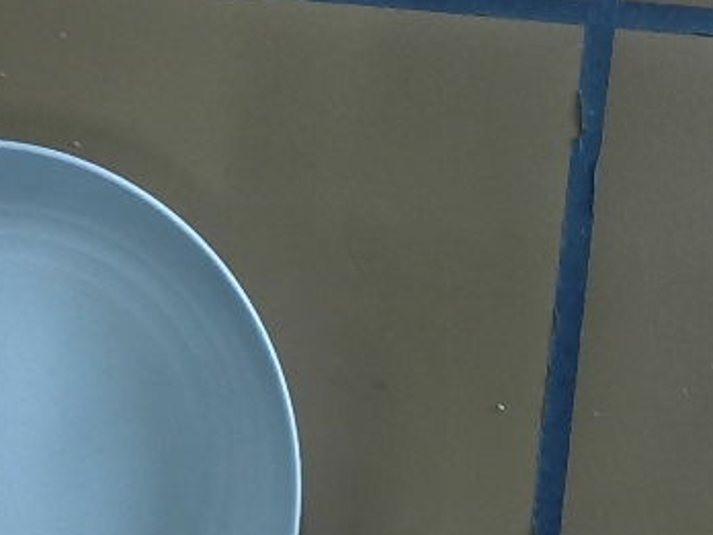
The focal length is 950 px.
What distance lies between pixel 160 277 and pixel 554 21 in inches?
6.41

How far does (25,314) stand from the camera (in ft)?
1.083

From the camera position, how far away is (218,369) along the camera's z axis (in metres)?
0.324

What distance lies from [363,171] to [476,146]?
0.040 metres

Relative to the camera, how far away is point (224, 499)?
0.324 meters

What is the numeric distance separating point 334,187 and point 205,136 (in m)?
0.050

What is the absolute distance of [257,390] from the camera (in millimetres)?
319

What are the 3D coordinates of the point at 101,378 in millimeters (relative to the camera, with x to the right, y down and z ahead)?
(-89, 38, 329)

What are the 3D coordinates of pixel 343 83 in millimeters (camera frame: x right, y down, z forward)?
(-5, -65, 332)

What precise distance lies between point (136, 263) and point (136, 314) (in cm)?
1.8

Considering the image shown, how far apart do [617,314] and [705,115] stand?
0.075 meters

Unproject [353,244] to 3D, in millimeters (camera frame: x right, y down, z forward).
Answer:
(-1, -8, 331)

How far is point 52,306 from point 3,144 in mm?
58

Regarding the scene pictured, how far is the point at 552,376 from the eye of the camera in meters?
0.327

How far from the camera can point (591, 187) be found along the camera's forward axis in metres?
0.326

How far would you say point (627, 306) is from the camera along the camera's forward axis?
1.068ft

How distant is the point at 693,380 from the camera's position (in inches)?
12.77

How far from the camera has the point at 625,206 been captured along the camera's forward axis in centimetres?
32.6
